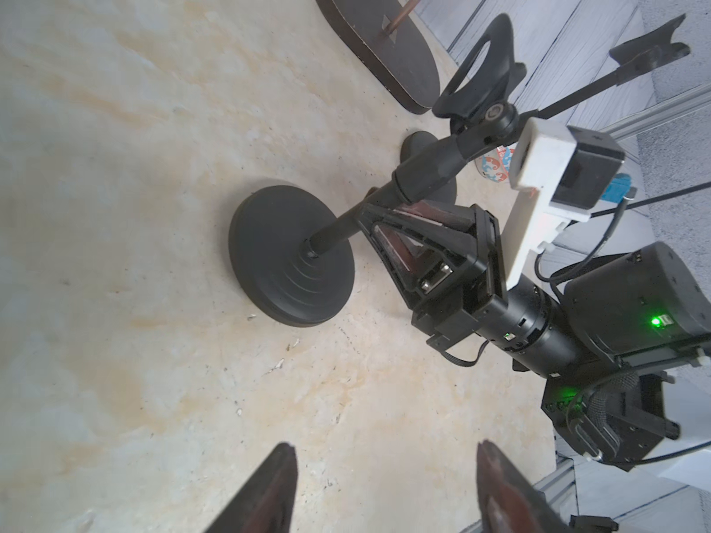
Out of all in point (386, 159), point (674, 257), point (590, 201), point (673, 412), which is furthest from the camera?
point (386, 159)

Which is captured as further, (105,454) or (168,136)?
(168,136)

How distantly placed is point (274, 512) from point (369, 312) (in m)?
0.252

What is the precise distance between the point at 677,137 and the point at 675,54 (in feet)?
1.839

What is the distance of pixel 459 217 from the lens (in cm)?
20.7

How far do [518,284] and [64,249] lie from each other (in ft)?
0.922

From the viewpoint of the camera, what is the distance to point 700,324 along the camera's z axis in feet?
0.497

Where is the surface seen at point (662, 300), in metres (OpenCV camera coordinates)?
(0.173, 0.018, 0.155)

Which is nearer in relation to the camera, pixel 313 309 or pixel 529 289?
pixel 529 289

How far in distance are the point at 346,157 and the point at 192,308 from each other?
0.214 metres

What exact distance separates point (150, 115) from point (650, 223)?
35.19 inches

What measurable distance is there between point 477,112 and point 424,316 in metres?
0.127

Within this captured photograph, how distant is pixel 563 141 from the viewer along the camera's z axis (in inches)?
5.31

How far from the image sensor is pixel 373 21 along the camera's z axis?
38.1cm

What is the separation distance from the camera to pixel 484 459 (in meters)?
0.077

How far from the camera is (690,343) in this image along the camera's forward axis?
6.20 inches

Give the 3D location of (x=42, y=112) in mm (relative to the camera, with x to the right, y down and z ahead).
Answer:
(-179, -83, 192)

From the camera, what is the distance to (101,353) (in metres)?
0.185

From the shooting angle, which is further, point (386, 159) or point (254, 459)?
point (386, 159)

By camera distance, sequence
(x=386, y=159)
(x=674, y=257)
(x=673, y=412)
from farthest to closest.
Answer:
1. (x=386, y=159)
2. (x=673, y=412)
3. (x=674, y=257)

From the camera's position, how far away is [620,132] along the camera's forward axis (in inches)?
26.53

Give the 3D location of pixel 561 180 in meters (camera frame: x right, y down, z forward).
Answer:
(0.103, -0.040, 0.144)

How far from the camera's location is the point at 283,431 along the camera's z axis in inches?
9.49
